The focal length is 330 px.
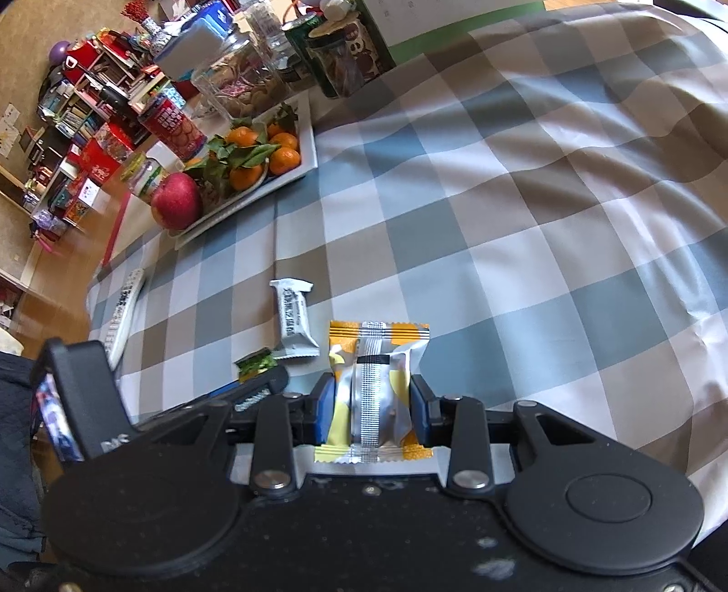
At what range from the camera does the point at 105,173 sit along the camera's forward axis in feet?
6.852

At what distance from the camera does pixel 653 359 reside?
17.7cm

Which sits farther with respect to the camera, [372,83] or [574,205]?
[372,83]

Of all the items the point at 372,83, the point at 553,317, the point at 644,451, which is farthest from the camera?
the point at 372,83

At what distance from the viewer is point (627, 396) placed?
178mm

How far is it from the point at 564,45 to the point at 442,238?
29.6cm

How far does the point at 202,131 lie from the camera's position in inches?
24.83

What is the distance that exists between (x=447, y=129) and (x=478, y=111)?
0.043 metres

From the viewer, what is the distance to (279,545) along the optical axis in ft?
0.133

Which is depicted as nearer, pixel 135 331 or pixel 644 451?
pixel 644 451

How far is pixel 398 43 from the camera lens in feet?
1.079

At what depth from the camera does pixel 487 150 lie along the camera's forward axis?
1.003 feet

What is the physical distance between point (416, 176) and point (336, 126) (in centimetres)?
16.8

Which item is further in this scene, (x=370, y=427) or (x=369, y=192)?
(x=369, y=192)

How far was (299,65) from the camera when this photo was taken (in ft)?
1.562

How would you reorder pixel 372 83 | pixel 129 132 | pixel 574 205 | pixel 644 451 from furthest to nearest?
pixel 129 132 > pixel 372 83 > pixel 574 205 > pixel 644 451

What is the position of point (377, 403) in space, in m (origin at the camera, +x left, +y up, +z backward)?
(-0.002, -0.042, -0.133)

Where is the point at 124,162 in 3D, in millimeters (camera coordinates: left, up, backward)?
(2015, 1107, -2040)

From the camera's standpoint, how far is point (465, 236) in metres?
0.279

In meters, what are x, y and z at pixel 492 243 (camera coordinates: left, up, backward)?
(-0.098, 0.046, -0.266)

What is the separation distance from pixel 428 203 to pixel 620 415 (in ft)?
0.799

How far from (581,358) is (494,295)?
8.3cm
